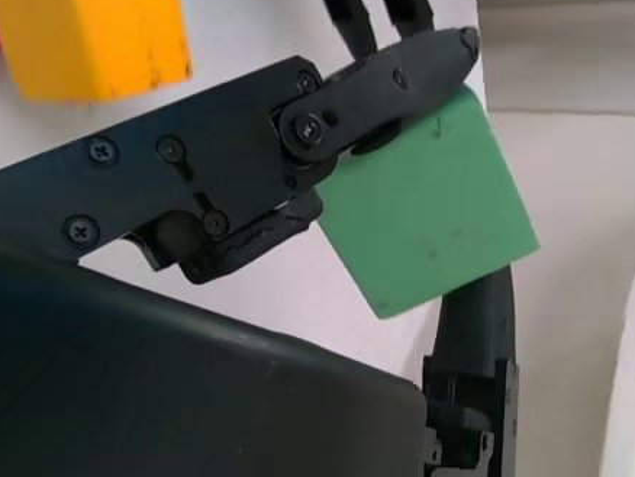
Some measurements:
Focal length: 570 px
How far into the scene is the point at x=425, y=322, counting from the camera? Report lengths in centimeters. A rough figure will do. The point at x=425, y=322 sits about 83 cm away.
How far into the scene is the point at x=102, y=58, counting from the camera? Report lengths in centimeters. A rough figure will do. The point at x=102, y=58 sits about 20 cm away.
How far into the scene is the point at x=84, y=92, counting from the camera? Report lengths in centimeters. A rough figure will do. The point at x=84, y=92 sits about 20 cm away.
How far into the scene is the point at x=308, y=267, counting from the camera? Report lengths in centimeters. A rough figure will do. The point at x=308, y=267 sits about 52 cm away.
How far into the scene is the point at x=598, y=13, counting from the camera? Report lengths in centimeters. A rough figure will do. The point at x=598, y=13 sits about 209 cm away.
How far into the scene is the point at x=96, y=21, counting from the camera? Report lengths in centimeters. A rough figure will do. The point at x=96, y=21 sits about 20 cm away.
